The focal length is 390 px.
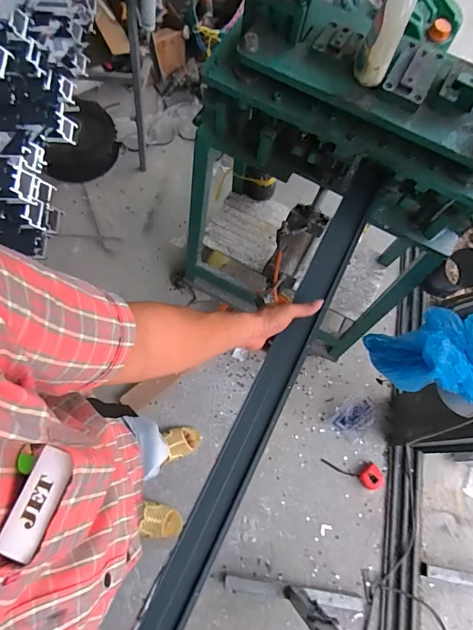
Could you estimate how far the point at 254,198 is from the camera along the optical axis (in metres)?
1.431

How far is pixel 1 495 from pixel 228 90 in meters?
0.760

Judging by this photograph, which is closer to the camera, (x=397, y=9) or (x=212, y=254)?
(x=397, y=9)

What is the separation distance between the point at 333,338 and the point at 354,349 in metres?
0.235

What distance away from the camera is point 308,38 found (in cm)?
71.2

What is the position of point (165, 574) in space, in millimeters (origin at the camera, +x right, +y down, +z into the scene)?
(-101, 366, 541)

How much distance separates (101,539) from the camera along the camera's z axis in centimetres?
33.4

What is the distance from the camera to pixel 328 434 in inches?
53.31

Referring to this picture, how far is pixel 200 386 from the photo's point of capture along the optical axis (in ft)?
4.558

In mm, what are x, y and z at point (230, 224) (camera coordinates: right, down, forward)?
(-27, -314, 1382)

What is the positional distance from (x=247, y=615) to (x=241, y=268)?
1.149 metres

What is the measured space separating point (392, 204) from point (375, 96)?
0.716 ft

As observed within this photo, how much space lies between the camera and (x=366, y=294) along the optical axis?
4.307 feet

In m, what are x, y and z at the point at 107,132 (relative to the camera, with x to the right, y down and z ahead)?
(-0.564, -0.789, 1.698)

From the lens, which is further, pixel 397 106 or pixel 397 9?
pixel 397 106

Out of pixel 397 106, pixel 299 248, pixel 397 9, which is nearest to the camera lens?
pixel 397 9

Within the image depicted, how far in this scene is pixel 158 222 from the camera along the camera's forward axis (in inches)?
63.64

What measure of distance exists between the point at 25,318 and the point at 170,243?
1386mm

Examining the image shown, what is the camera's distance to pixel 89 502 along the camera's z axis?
0.864 feet

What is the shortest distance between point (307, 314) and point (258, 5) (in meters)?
0.538

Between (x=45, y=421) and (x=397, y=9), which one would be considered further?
(x=397, y=9)

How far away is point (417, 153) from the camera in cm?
70.1

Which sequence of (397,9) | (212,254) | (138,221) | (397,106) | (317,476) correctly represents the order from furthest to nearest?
(138,221), (212,254), (317,476), (397,106), (397,9)
